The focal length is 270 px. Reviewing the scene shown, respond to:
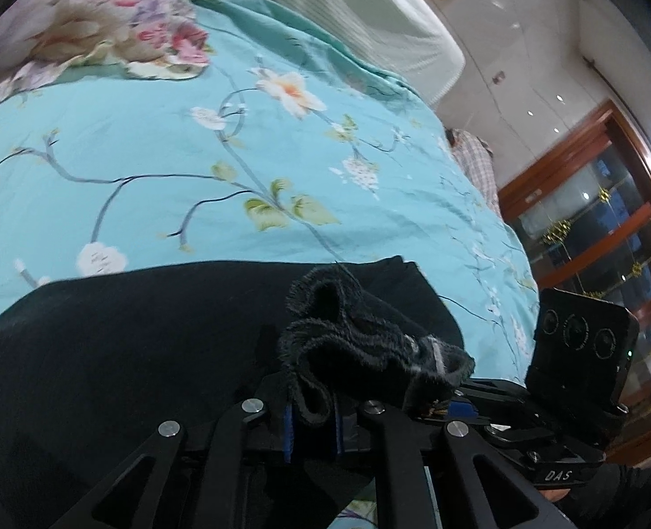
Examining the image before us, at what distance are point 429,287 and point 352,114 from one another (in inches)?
12.03

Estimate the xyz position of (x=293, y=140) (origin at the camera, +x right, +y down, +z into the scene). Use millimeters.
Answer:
(-32, -130, 266)

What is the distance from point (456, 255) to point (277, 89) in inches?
12.73

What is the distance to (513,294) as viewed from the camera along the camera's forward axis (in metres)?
0.44

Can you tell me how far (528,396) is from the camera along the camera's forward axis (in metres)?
0.14

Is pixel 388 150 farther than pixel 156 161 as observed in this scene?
Yes

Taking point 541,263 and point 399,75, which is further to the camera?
point 541,263

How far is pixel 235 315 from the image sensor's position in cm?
12.3

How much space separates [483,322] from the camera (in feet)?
0.99

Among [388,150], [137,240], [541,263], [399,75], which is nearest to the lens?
[137,240]

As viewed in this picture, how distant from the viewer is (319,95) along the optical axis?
35.6 cm

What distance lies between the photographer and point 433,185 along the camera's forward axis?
43.1 cm

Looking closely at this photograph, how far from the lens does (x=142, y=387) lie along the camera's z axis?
0.08 meters

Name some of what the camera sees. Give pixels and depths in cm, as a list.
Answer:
- turquoise floral bedspread [149, 153]: 14.9 cm

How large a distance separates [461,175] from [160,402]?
0.79 m

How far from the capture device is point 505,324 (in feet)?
1.14

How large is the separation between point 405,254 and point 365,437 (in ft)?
0.74

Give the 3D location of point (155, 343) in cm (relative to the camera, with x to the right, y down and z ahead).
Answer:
(-6.6, 3.0, 8.9)
